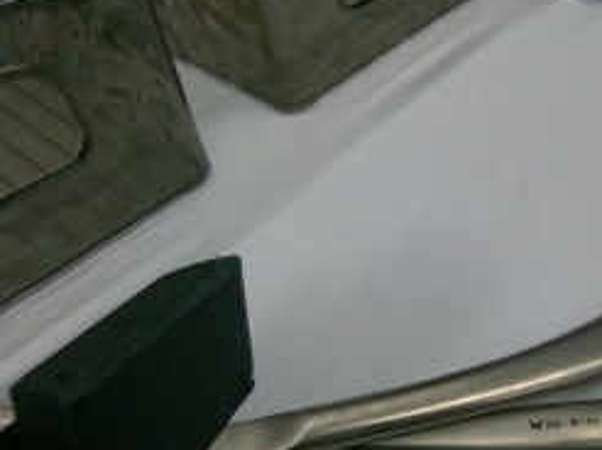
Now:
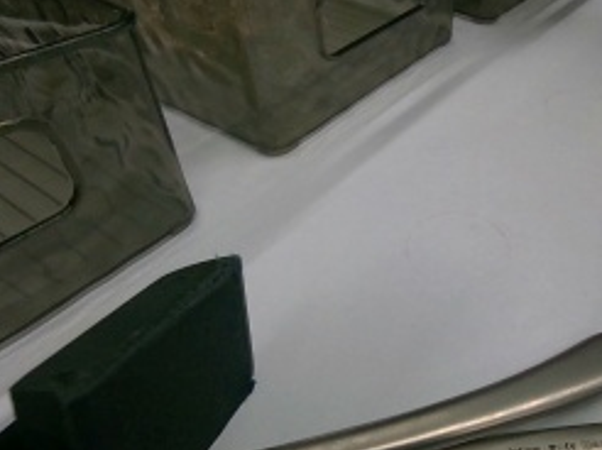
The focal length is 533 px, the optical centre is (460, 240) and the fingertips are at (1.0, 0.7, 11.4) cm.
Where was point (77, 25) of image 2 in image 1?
out of view
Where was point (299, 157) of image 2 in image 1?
[317, 115]
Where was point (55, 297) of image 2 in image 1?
[68, 252]
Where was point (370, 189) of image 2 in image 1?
[390, 149]
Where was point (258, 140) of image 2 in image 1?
[274, 96]
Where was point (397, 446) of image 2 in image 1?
[414, 415]
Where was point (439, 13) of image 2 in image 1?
out of view
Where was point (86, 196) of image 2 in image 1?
[97, 149]
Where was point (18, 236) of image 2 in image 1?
[29, 188]
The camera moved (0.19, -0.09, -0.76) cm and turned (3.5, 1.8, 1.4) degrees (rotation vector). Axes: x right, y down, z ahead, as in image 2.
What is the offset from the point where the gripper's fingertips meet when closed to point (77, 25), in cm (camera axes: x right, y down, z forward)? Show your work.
Same point in image 1: out of view, so can't triangulate
Depth ~ 16.8 cm
Right of the camera = (x - centre x) * depth / focal length = (77 - 460) * 16.8 / 533 = -12.1 cm
Down from the camera = (y - centre y) * depth / focal length = (25 - 240) * 16.8 / 533 = -6.8 cm
Offset = (right, down, depth) - fingertips = (-12.1, -6.8, 16.8) - (1.0, 0.7, 11.4) = (-13.1, -7.5, 5.4) cm
Between the fingers? no
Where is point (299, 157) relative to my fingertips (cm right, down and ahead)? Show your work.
Same point in image 1: (317, 115)
Lens distortion: small
Without the rotation = (317, 115) rotated by (-3.5, -1.8, -1.4) degrees = (298, 152)
Shift in y = 152 - 157 = -5 px, too small to triangulate
Depth ~ 23.3 cm
Right of the camera = (x - centre x) * depth / focal length = (299 - 460) * 23.3 / 533 = -7.0 cm
Down from the camera = (y - centre y) * depth / focal length = (157 - 240) * 23.3 / 533 = -3.6 cm
Offset = (right, down, depth) - fingertips = (-7.0, -3.6, 23.3) - (1.0, 0.7, 11.4) = (-8.0, -4.3, 11.9) cm
Between the fingers? no
